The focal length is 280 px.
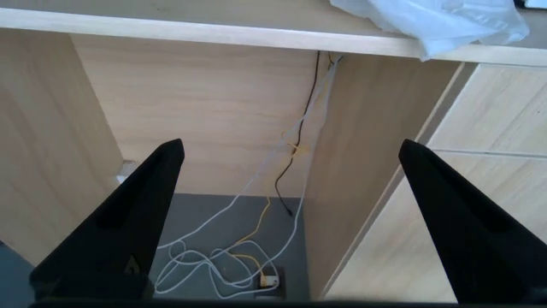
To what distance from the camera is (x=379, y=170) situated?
527mm

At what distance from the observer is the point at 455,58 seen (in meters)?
0.293

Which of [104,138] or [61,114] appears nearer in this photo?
[61,114]

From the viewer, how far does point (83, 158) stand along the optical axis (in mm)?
859

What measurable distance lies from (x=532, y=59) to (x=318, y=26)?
0.221 m

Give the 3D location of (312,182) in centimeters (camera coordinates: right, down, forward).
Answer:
(14.0, 7.5, 109.5)

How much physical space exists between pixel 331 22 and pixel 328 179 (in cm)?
63.1

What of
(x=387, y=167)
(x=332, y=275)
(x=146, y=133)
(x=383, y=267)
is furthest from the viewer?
(x=146, y=133)

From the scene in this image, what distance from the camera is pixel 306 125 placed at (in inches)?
39.64

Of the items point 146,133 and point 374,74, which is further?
point 146,133

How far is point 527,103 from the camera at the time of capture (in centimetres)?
34.1

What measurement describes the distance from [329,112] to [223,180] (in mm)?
557

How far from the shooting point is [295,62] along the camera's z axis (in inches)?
33.01

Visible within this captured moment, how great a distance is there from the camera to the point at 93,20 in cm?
26.3

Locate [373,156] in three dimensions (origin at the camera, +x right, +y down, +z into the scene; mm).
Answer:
(191, -12, 561)

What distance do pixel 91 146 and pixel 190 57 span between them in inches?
16.60

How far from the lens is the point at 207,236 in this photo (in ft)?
3.829

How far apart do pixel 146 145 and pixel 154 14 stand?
87.8 cm

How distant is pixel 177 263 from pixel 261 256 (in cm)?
32.1

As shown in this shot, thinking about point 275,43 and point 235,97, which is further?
point 235,97

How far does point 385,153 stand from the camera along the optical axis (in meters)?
0.511

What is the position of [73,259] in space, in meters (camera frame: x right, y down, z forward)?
(-0.050, 0.024, 0.072)

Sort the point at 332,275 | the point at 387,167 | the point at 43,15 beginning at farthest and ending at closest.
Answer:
the point at 332,275 → the point at 387,167 → the point at 43,15
